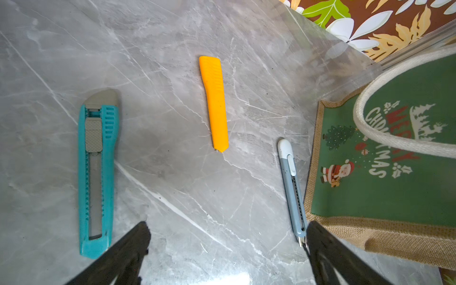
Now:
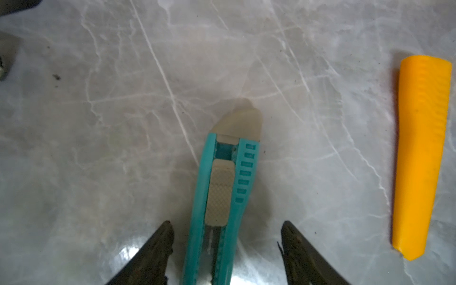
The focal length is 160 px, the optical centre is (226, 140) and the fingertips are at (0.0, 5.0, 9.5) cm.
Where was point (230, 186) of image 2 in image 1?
[100, 130]
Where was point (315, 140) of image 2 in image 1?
[158, 103]
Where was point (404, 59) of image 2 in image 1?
[198, 59]
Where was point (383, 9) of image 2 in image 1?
[187, 35]
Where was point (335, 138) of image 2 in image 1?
[171, 101]
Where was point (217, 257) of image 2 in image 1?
[101, 170]
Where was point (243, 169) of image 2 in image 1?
[107, 120]
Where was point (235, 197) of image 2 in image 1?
[105, 135]
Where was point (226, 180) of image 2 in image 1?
[96, 127]
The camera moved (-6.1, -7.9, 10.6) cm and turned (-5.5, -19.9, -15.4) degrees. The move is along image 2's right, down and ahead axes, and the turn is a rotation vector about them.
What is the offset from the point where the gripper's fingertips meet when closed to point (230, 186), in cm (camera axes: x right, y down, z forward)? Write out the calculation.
In image 1: (100, 130)
Lens distortion: small
Without the rotation = (100, 130) rotated by (5.5, 19.9, 15.4) degrees = (179, 96)
Disparity in y = 96 − 186 = -90 px
Pixels from centre = 96 − 140 = -44 px
Depth = (focal length × move down − pixels from centre × move ahead) / disparity = (160 × (-7.9) − (-44) × 10.6) / (-90) = (-1264 − (-466.4)) / (-90) = -797.6 / (-90) = 8.9 cm
Right of the camera ≈ 0.2 cm
Down from the camera ≈ 2.3 cm
Offset = (right, down, depth) − fingertips = (0.2, 2.3, 8.9) − (0.0, 5.0, 9.5) = (0.2, -2.7, -0.6) cm
Would closing now pinch that exact spot? no
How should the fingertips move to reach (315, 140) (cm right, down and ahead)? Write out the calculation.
In image 1: (158, 103)
Lens distortion: small
Without the rotation = (158, 103) rotated by (5.5, 19.9, 15.4) degrees = (229, 81)
Disparity in x = 229 − 315 = -86 px
Pixels from centre = 229 − 226 = 3 px
Depth = (focal length × move right − pixels from centre × move ahead) / disparity = (160 × (-6.1) − 3 × 10.6) / (-86) = (-976 − 31.8) / (-86) = -1007.8 / (-86) = 11.7 cm
Right of the camera = (x − centre x) × depth / focal length = (315 − 226) × 11.7 / 160 = 6.5 cm
Down from the camera = (y − centre y) × depth / focal length = (140 − 140) × 11.7 / 160 = 0.0 cm
Offset = (right, down, depth) − fingertips = (6.5, 0.0, 11.7) − (0.0, 5.0, 9.5) = (6.5, -5.0, 2.2) cm
Would closing now pinch that exact spot? no
